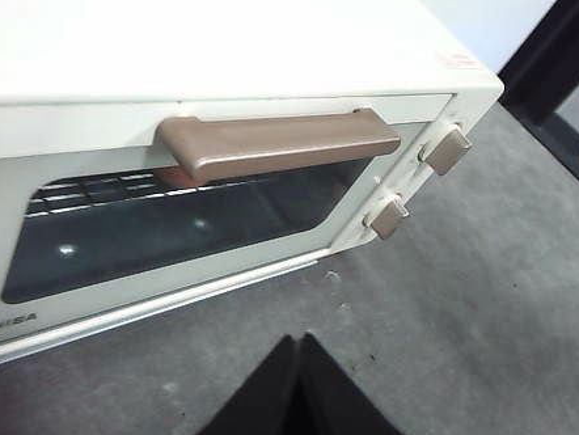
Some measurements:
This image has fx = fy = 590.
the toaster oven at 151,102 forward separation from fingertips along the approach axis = 11.8 cm.
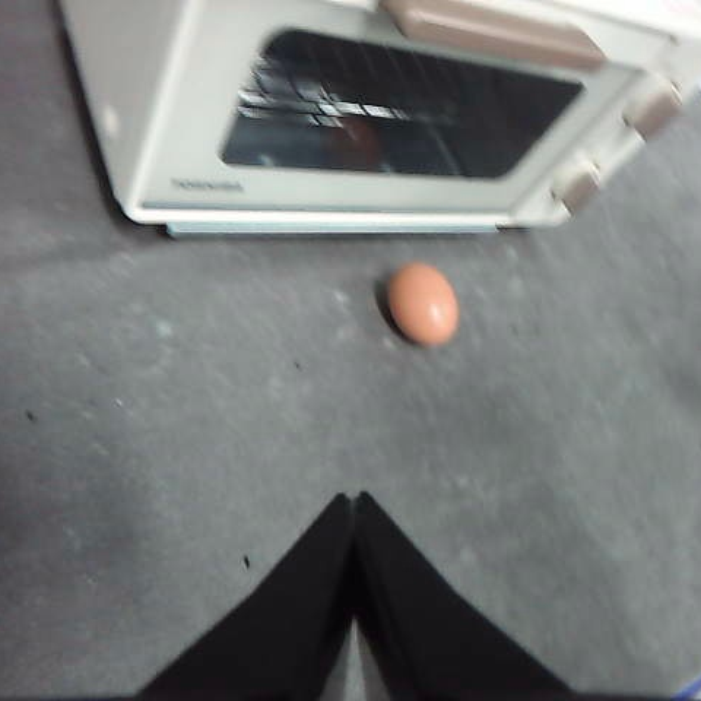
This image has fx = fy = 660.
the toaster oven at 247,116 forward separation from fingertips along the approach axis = 25.2 cm.
